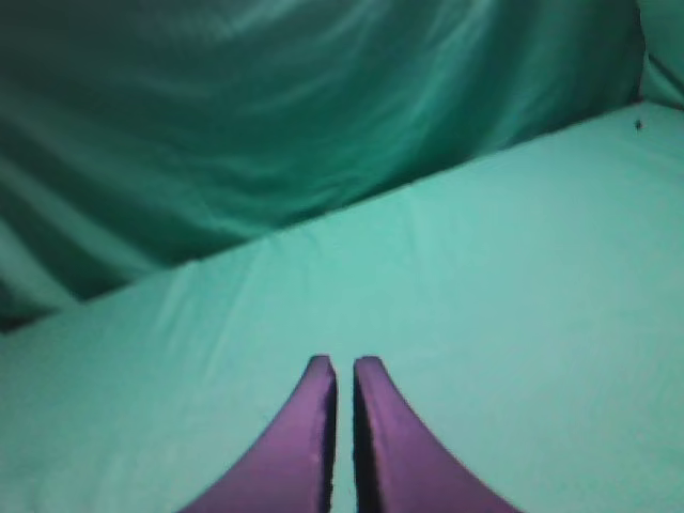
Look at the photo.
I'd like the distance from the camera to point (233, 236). ~83.0 centimeters
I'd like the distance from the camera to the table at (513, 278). ~44.7 centimeters
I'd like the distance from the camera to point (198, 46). ~69.7 centimeters
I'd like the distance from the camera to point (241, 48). ~69.1 centimeters
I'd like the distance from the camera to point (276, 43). ~68.2 centimeters
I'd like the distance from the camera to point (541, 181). ~57.2 centimeters
